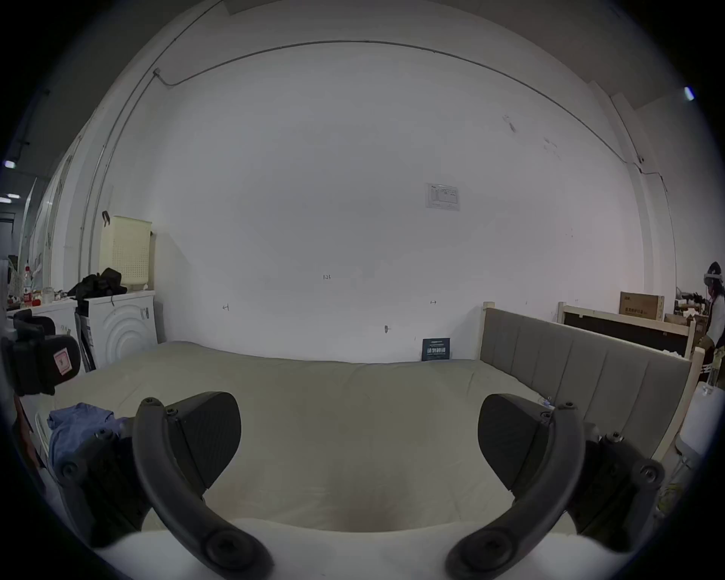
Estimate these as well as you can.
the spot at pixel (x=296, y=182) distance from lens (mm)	1116
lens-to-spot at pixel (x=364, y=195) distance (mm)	1143
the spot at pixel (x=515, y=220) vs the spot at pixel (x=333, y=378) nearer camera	spot at pixel (x=333, y=378)
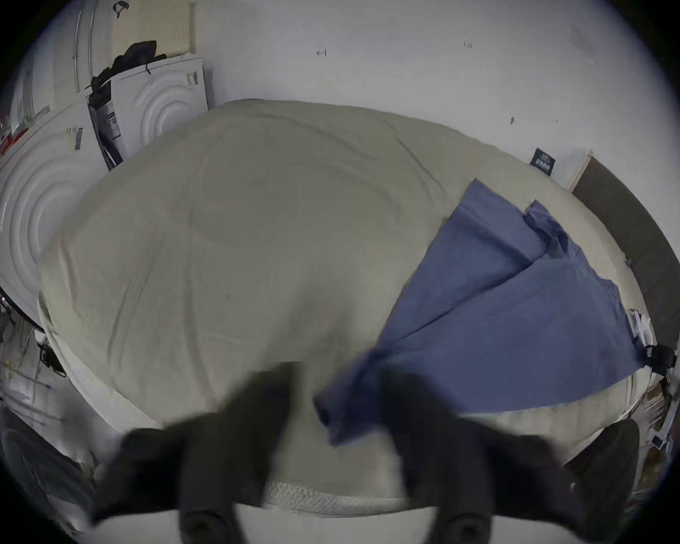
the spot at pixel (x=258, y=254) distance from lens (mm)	199
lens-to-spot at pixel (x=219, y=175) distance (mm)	289
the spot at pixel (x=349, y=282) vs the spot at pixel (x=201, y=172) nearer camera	spot at pixel (x=349, y=282)
